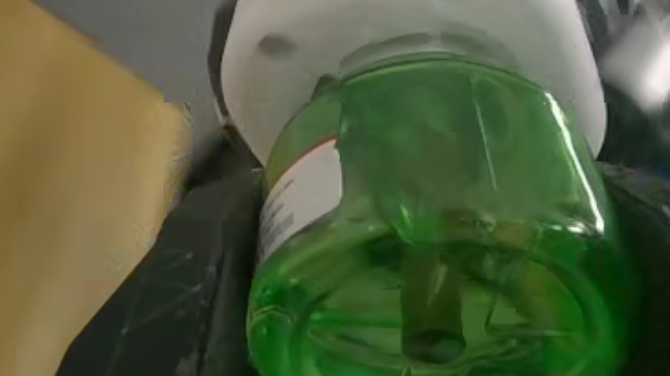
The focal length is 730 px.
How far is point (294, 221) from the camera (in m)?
0.07
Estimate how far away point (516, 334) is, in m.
0.08
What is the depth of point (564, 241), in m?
0.07
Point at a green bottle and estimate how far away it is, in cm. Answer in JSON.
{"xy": [430, 259], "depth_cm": 7.0}
